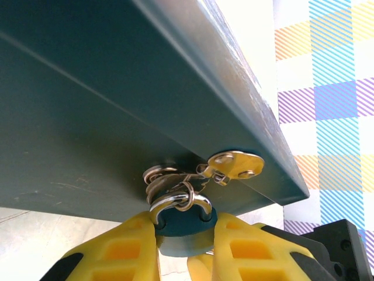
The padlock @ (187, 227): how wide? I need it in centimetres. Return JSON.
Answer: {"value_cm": 2.3}
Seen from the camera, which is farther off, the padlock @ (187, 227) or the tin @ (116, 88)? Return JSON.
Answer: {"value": "padlock"}
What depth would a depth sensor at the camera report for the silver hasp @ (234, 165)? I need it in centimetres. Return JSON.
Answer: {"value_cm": 6.3}
